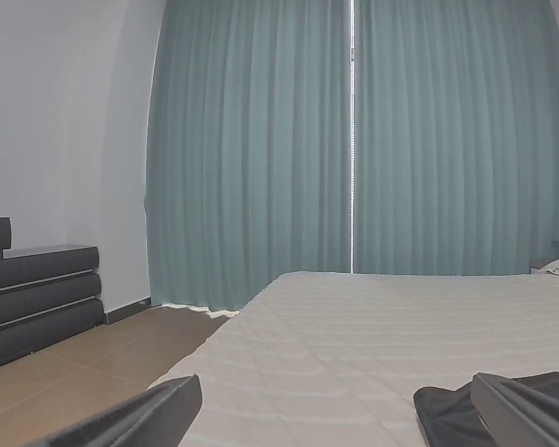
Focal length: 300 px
1. Which is farther from the spot the photo was taken from, the spot at pixel column 333, row 442 or the spot at pixel column 471, row 189? Use a full sentence.
Between the spot at pixel column 333, row 442 and the spot at pixel column 471, row 189, the greater distance from the camera belongs to the spot at pixel column 471, row 189.
2. Camera distance of the spot at pixel column 502, row 150? Use a full sentence.
Relative to the camera, the spot at pixel column 502, row 150 sits at a depth of 1.63 m.
3. Checking: how far is the spot at pixel column 497, row 143 from my camera right now? Use a full sentence.
In this image, the depth of the spot at pixel column 497, row 143 is roughly 1.64 m.
